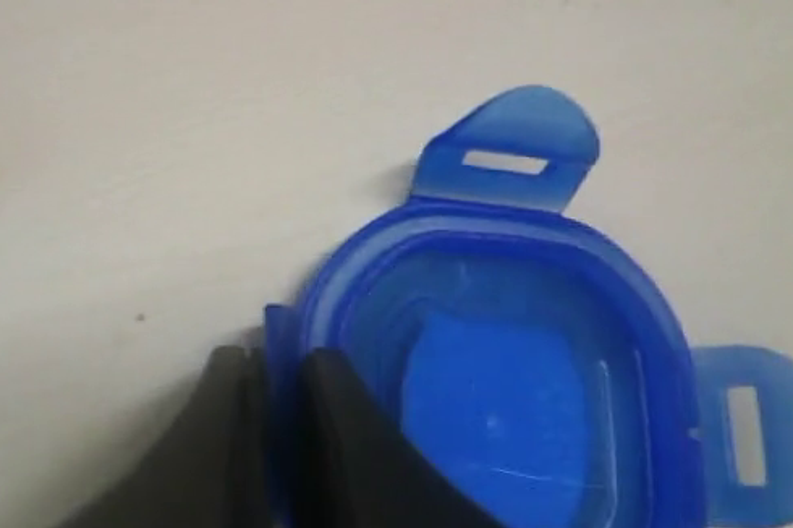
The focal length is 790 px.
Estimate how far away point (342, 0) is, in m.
0.173
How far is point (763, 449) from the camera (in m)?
0.162
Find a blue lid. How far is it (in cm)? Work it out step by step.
Position in the image: (521, 349)
Endpoints: (385, 215), (729, 452)
Apparent size = √((729 - 385)² + (452 - 215)²) = 418 px
Real size ≈ 8.3 cm
Depth = focal length × real size / apparent size = 790 × 8.3 / 418 = 15.7 cm
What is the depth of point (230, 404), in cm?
10.3
